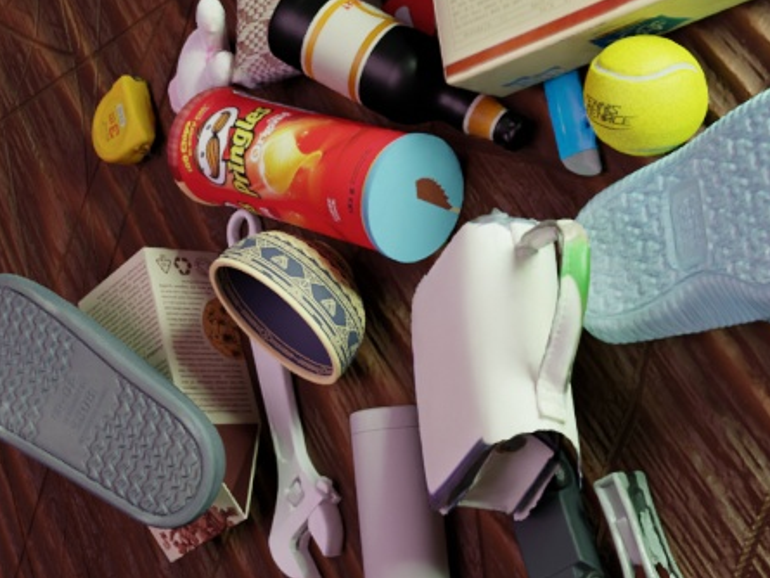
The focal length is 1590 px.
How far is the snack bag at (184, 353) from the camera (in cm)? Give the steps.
Edges: (136, 253), (225, 530)
Physical size parallel to the image plane: about 21.4 cm
Apparent size = sqrt((225 - 136)^2 + (530 - 253)^2) = 291 px
Distance from the camera = focal length * physical size / apparent size = 1590 * 21.4 / 291 = 116.9 cm
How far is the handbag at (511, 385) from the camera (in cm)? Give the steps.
Edges: (508, 215), (490, 511)
Physical size parallel to the image plane: about 16.3 cm
Apparent size = sqrt((508 - 490)^2 + (511 - 215)^2) = 297 px
Distance from the camera = focal length * physical size / apparent size = 1590 * 16.3 / 297 = 87.3 cm
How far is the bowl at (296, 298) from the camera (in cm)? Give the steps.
Edges: (229, 245), (355, 357)
Physical size parallel to the image plane: about 11.3 cm
Apparent size = sqrt((355 - 229)^2 + (357 - 245)^2) = 169 px
Distance from the camera = focal length * physical size / apparent size = 1590 * 11.3 / 169 = 106.3 cm
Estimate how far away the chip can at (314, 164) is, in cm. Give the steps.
Edges: (167, 131), (461, 211)
Physical size parallel to the image plane: about 20.4 cm
Apparent size = sqrt((461 - 167)^2 + (211 - 131)^2) = 305 px
Distance from the camera = focal length * physical size / apparent size = 1590 * 20.4 / 305 = 106.3 cm
